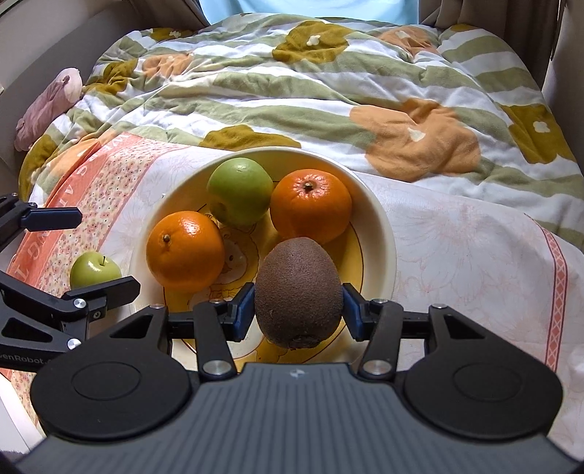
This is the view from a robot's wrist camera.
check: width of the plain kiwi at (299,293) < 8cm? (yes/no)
yes

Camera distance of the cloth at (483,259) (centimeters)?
around 18.4cm

